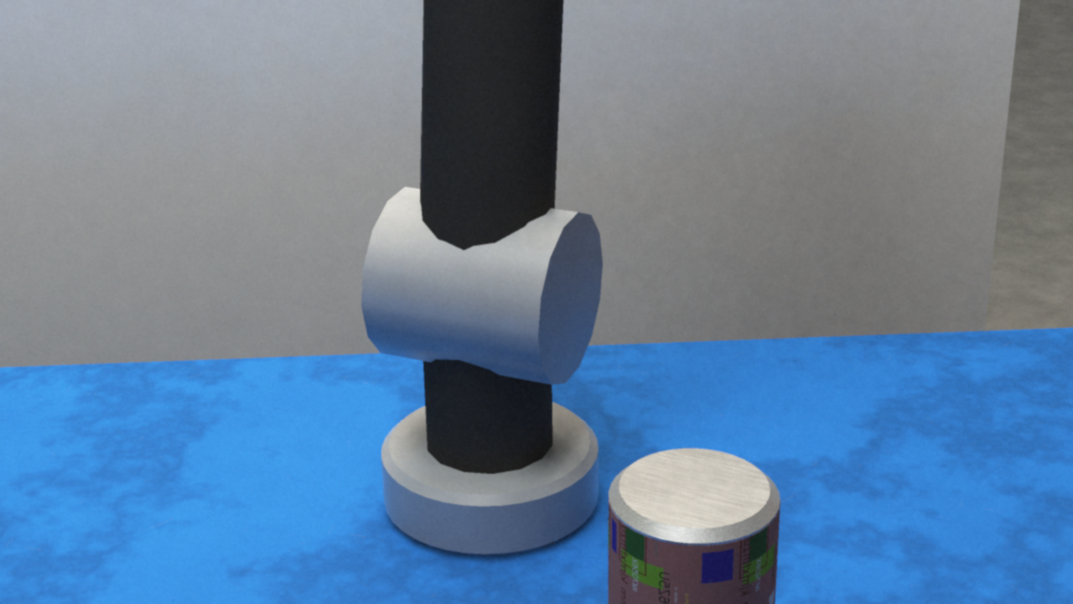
Tell me if the point at (544,359) is farther away than the point at (836,203).
A: No
B: Yes
A
So how far away from us is the point at (906,149) in this picture?
A: 132 cm
B: 94 cm
A
What is the depth value of the point at (438,478)?
A: 21 cm
B: 10 cm
C: 42 cm
D: 85 cm
D
Range to the point at (124,499)?
A: 56 cm
B: 91 cm
B
How far off is the point at (504,518) from whoever took this picture?
A: 121 cm
B: 84 cm
C: 173 cm
B
What's the z-distance of the point at (696,441) from the camera?
A: 95 cm
B: 54 cm
C: 168 cm
A
